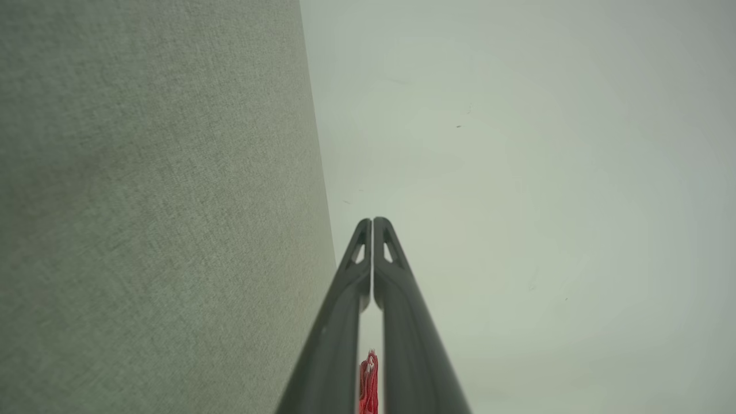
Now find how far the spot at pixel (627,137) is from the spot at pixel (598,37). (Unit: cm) ~14.9 centimeters.
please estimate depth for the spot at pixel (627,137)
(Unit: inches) ~15.6 inches.
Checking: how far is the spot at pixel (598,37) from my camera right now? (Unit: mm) ~361 millimeters.
